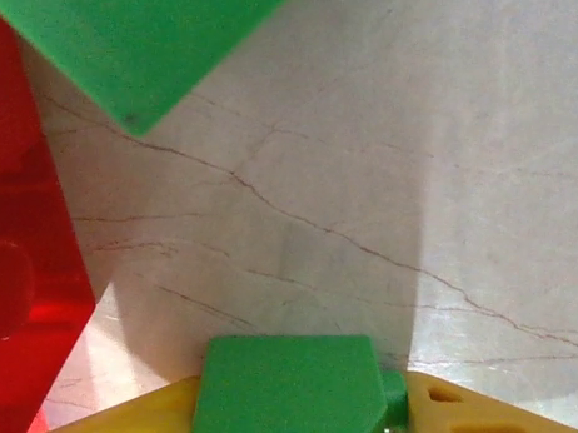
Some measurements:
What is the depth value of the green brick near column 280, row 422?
6.7 centimeters
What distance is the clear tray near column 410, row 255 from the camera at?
This image doesn't seem to have a clear tray in it.
